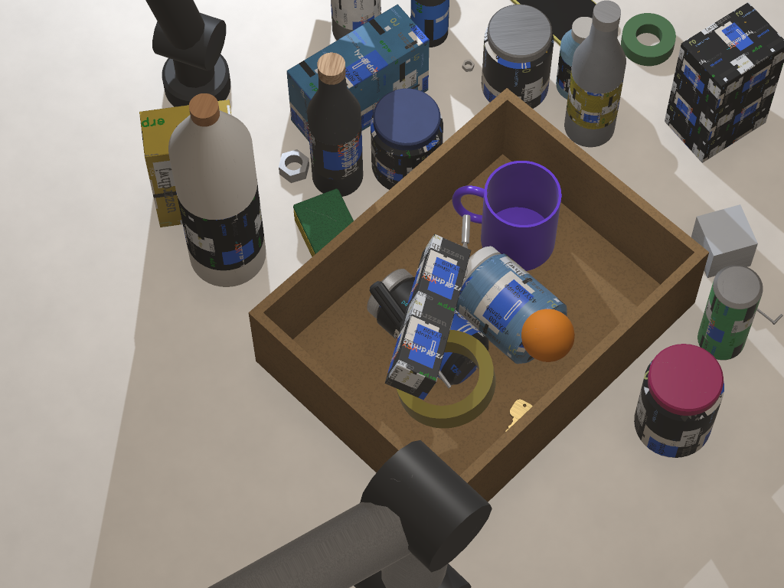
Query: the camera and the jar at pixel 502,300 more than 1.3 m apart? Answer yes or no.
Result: Yes.
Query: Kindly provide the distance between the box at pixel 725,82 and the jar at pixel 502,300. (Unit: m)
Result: 0.35
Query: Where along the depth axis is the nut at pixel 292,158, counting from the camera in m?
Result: 2.34
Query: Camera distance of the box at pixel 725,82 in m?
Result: 2.20
